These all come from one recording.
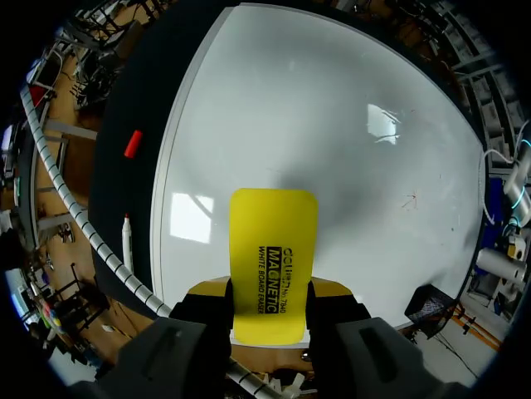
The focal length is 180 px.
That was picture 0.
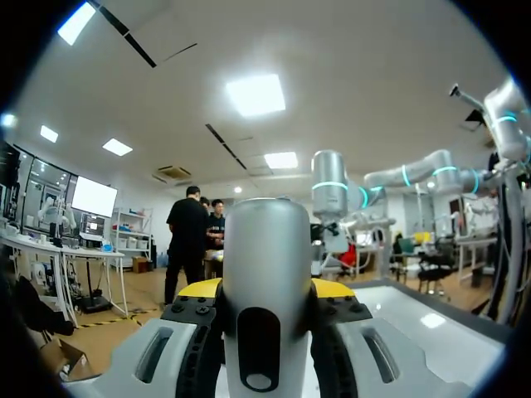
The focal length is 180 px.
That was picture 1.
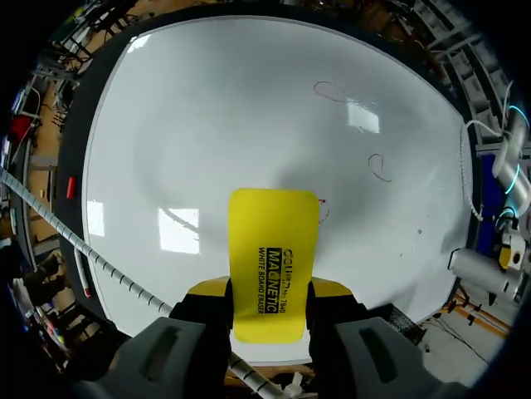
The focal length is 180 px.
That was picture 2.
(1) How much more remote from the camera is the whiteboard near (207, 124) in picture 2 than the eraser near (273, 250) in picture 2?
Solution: 8.6 cm
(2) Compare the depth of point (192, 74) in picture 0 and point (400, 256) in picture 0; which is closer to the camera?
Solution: Point (192, 74) in picture 0
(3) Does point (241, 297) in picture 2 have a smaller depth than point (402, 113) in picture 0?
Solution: Yes
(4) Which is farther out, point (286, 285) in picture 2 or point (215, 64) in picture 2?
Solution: Point (215, 64) in picture 2
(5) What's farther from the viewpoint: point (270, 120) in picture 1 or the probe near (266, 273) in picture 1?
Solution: Point (270, 120) in picture 1
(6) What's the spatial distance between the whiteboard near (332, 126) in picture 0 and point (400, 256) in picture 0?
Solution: 22.7 cm
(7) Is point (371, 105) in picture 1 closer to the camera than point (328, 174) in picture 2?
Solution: No
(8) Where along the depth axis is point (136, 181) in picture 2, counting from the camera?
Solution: 16.9 cm
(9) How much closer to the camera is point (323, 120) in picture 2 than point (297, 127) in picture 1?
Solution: 229.0 cm
